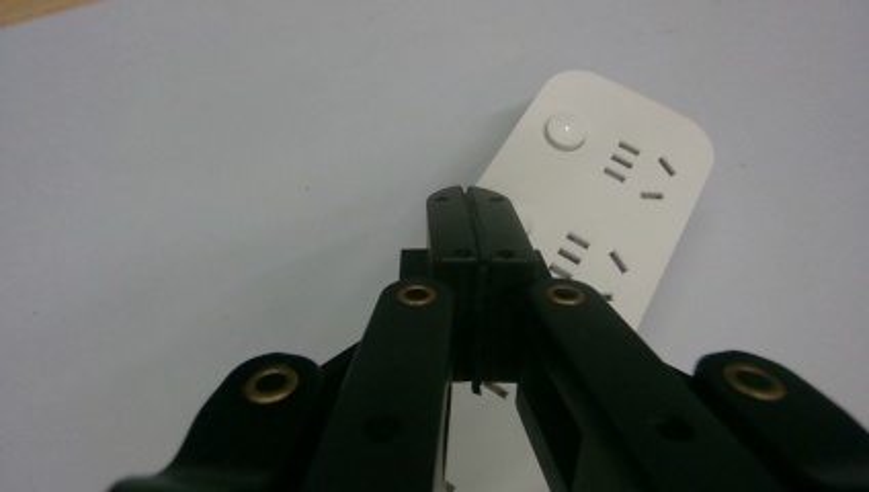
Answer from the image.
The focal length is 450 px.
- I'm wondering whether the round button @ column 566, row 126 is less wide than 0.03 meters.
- Yes.
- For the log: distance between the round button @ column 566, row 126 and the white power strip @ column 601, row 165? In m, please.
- 0.019 meters
